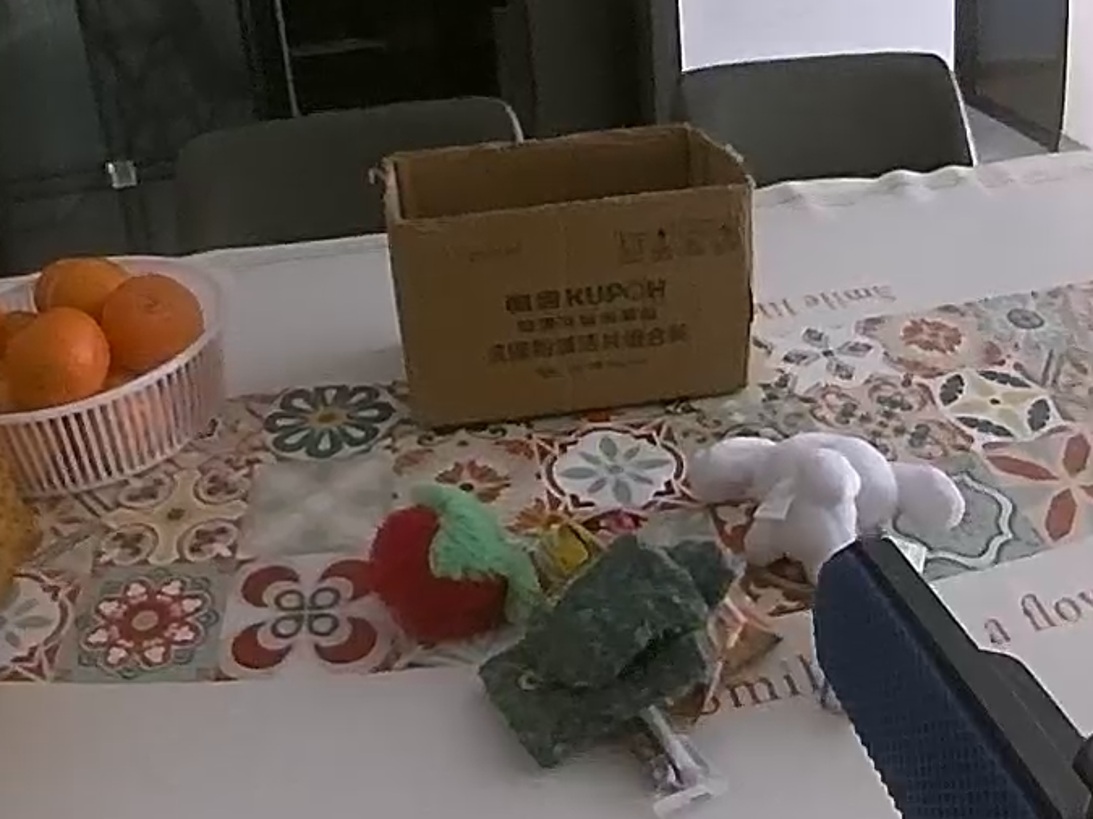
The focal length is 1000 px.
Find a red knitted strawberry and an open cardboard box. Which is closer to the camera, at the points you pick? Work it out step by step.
Red knitted strawberry: pixel (449, 568), depth: about 45.5 cm
Open cardboard box: pixel (570, 274), depth: about 61.2 cm
Compare the depths: 45.5 < 61.2
Answer: red knitted strawberry
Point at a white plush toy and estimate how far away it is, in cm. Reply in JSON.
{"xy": [821, 492], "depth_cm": 46.0}
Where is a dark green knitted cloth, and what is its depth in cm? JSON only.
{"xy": [614, 649], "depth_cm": 39.9}
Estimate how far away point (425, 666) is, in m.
0.468
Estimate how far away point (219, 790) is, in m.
0.405
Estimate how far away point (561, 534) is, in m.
0.523
